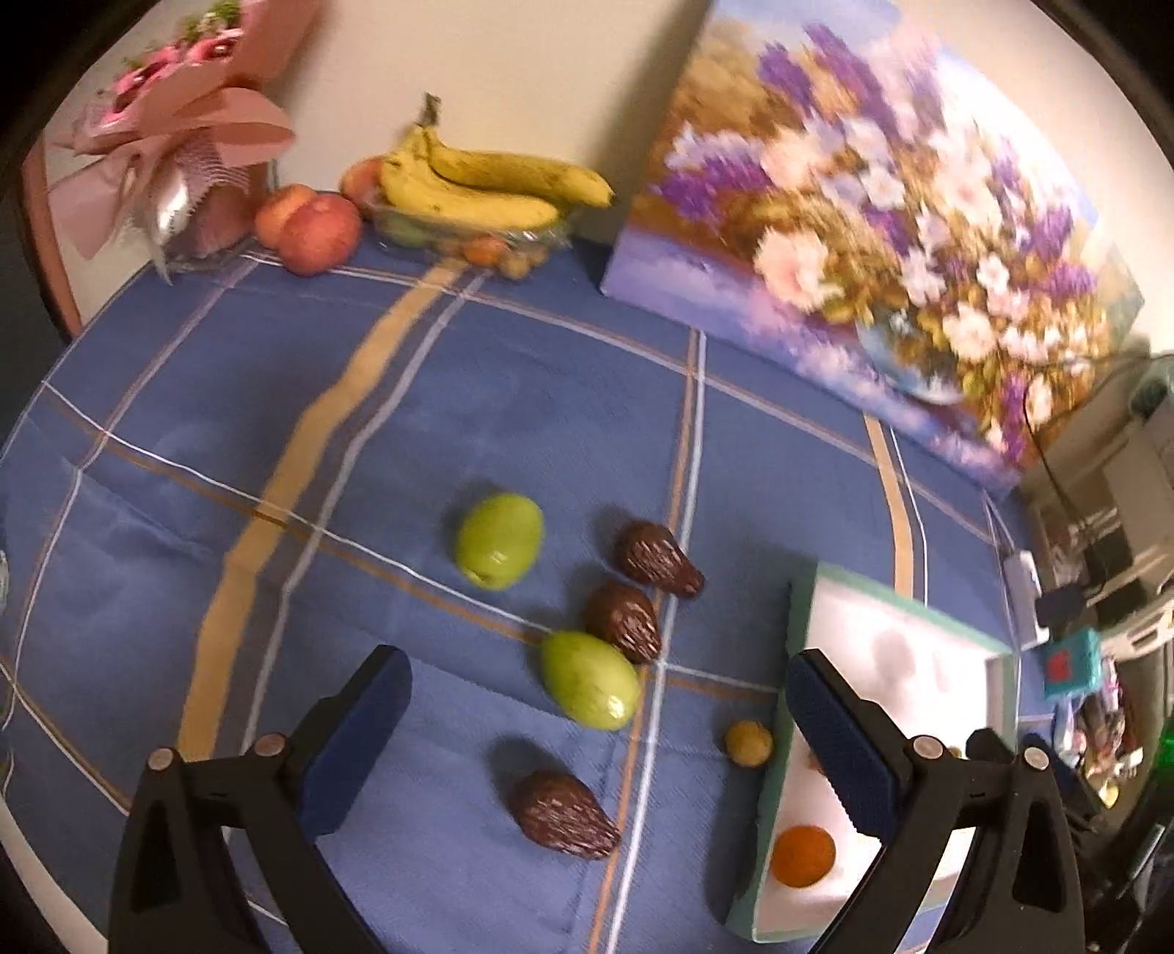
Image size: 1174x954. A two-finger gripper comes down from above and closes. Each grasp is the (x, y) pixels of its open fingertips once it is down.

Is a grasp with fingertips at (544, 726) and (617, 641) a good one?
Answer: Yes

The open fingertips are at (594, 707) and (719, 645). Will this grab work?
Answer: No

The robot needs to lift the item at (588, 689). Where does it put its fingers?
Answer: [[553, 735], [608, 631]]

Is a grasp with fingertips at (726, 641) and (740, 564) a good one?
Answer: No

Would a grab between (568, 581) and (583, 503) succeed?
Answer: No

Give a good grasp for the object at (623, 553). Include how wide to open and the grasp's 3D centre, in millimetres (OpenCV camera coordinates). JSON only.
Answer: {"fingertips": [[605, 610], [685, 531]], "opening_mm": 71, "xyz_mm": [30, 29, 245]}

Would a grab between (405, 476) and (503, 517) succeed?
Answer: No

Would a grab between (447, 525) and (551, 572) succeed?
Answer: Yes

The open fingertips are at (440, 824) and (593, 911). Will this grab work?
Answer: No

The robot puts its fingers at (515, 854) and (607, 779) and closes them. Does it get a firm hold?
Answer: Yes

